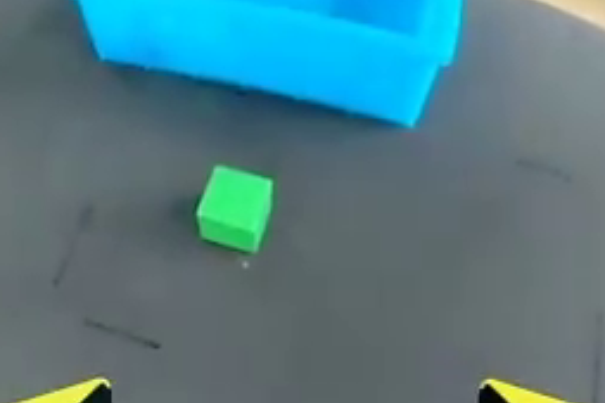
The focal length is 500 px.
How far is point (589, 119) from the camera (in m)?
0.323
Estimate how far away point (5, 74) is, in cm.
30.8
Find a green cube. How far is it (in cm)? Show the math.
Location: (238, 205)
Edges: (221, 247), (246, 171)
Apparent span = √((246 − 221)² + (247 − 171)²) = 80 px
Real span ≈ 4.1 cm
Depth = focal length × real span ÷ apparent span = 500 × 4.1 ÷ 80 = 25.6 cm
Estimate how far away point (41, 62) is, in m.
0.314
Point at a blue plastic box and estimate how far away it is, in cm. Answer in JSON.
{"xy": [247, 55], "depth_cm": 28.0}
